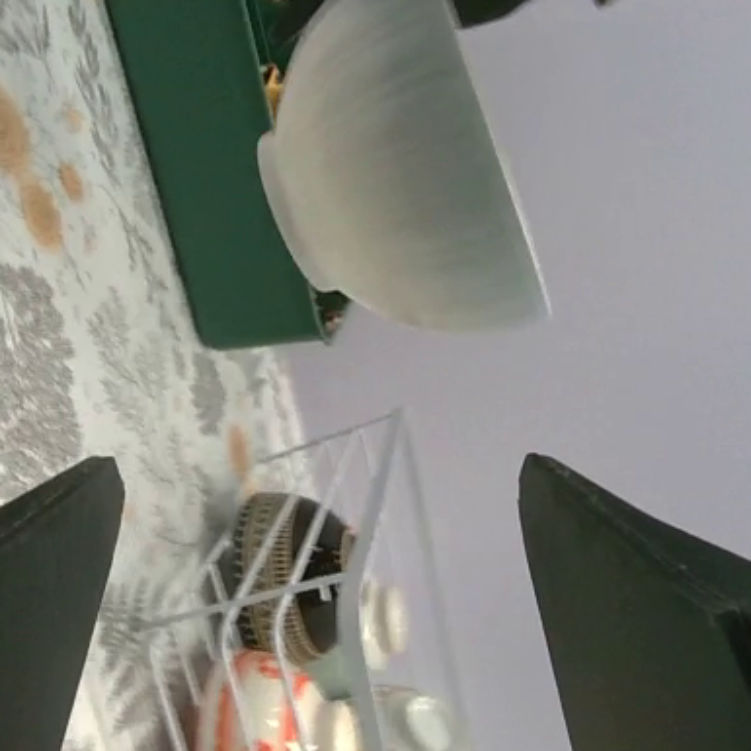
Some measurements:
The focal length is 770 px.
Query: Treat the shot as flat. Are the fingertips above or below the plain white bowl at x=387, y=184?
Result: below
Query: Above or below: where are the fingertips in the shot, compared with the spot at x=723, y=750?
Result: above
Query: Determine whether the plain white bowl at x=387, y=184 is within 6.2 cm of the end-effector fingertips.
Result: no
